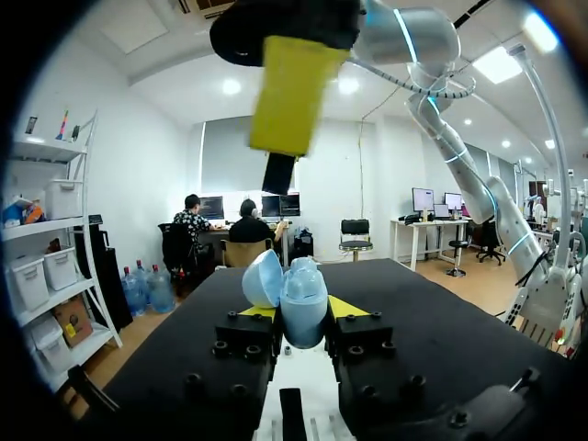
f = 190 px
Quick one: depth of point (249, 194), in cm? Roughly 273.2 centimetres.
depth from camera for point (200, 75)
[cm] Its depth is about 147.0 centimetres.
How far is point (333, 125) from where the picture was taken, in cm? About 279.6 centimetres from the camera.
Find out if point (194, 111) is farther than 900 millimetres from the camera yes
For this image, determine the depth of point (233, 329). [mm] It's about 64 millimetres away.
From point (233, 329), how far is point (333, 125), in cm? About 322.1 centimetres, straight-line.
